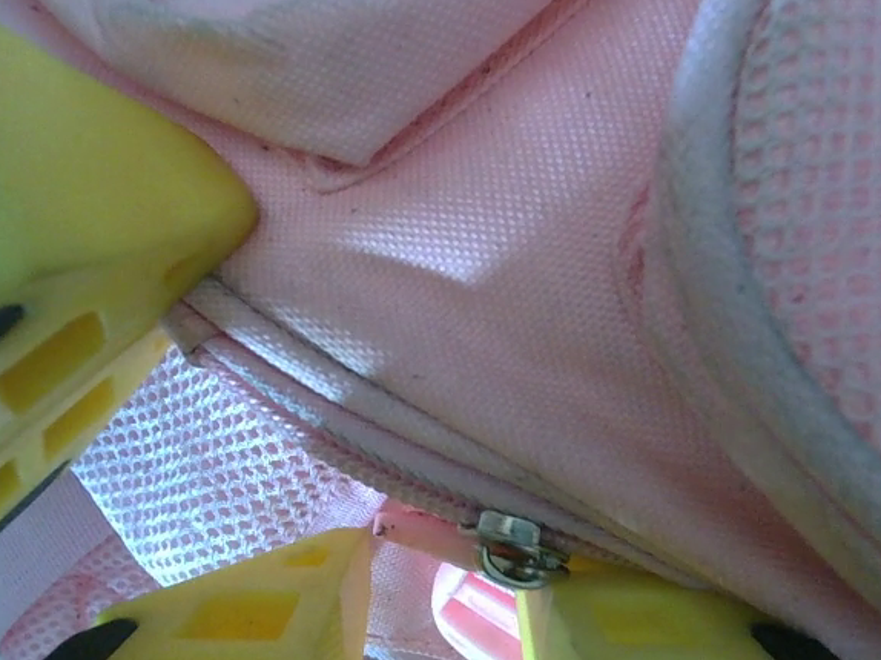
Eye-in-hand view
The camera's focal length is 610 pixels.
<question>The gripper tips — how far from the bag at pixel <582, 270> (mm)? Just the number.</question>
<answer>50</answer>
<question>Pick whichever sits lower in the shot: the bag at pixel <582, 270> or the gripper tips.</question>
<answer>the gripper tips</answer>
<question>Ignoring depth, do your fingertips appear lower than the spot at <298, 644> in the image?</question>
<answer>no</answer>
